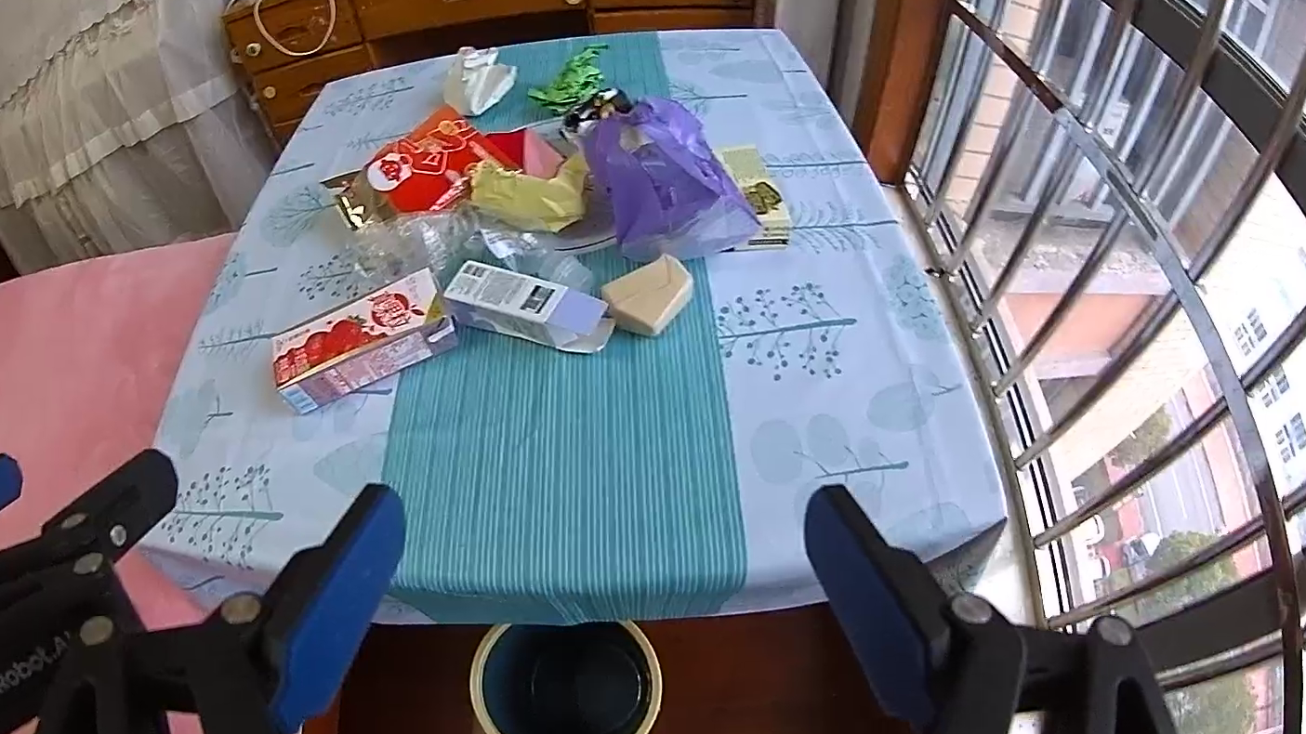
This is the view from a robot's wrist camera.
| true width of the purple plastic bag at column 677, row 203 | 84 mm |
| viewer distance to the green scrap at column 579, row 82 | 544 mm |
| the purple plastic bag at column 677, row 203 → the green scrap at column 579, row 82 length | 246 mm |
